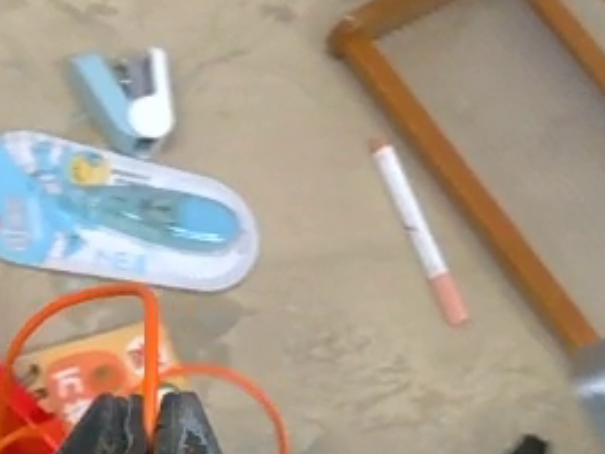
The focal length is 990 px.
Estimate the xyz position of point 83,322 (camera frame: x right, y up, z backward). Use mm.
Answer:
(-114, -49, -502)

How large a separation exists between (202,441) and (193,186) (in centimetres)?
44.4

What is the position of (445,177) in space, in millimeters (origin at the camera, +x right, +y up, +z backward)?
(86, 30, -617)

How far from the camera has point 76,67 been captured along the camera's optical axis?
54.9 centimetres

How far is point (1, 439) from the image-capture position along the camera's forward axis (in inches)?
15.98

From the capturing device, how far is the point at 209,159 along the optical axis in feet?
1.889

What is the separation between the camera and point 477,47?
695mm

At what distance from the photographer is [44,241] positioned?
0.509 m

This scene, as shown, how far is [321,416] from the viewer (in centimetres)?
53.4

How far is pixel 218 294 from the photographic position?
21.26 inches

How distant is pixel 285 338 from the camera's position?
21.47 inches

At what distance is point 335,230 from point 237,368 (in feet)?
0.364

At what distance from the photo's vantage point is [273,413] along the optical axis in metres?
0.520

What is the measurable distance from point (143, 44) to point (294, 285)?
0.172 m

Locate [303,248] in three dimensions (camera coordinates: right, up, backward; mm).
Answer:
(-1, -13, -575)

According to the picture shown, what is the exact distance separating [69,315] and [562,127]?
0.370 m

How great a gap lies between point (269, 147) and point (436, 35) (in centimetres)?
16.3

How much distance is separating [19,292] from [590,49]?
1.451 feet
